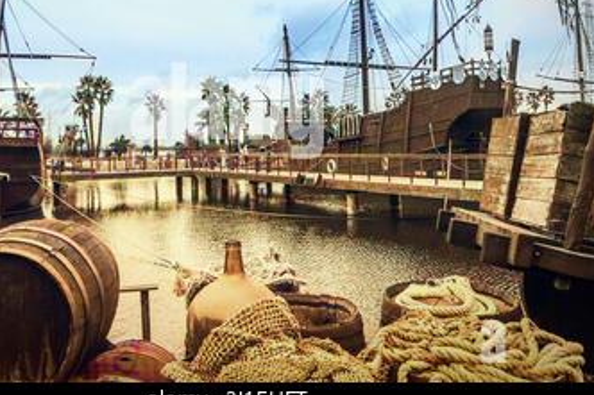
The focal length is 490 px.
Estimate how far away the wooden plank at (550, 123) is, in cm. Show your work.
Edge pixels: (529, 123), (565, 120)
Real size ≈ 34.6 cm
Size in the image = √((565 - 529)² + (123 - 120)²) = 36 px
Distance from the camera = focal length · real size / size in the image = 490 · 34.6 / 36 = 470.9 cm
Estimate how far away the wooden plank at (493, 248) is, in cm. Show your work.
Edge pixels: (494, 233), (494, 265)
Real size ≈ 30.3 cm
Size in the image = 265 - 233 = 32 px
Distance from the camera = focal length · real size / size in the image = 490 · 30.3 / 32 = 464.0 cm
